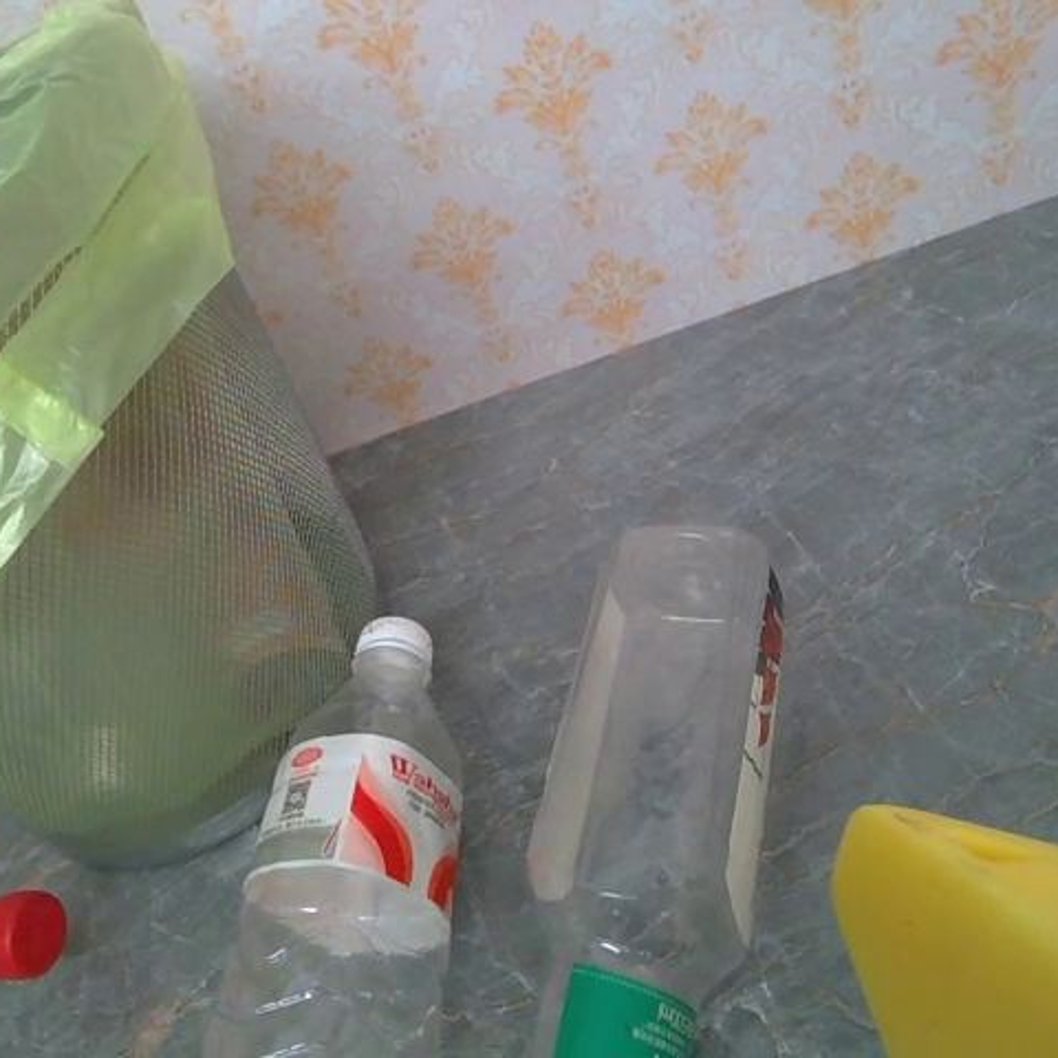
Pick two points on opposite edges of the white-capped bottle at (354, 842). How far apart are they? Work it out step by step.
Actual size ≈ 6.7 cm
Edges: (261, 833), (458, 854)
Size in the image = √((458 − 261)² + (854 − 833)²) = 198 px
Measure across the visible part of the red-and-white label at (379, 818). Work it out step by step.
Actual size ≈ 6.5 cm
Edges: (271, 797), (457, 833)
Size in the image = √((457 − 271)² + (833 − 797)²) = 189 px
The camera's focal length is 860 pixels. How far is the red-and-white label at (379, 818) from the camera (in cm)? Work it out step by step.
Depth = focal length × actual size ÷ size in the image = 860 × 6.5 ÷ 189 = 29.6 cm
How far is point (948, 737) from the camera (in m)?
0.283
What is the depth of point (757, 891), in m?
0.272
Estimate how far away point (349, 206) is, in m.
0.476
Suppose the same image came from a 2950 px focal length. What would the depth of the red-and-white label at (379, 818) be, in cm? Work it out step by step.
Depth = focal length × actual size ÷ size in the image = 2950 × 6.5 ÷ 189 = 101.5 cm
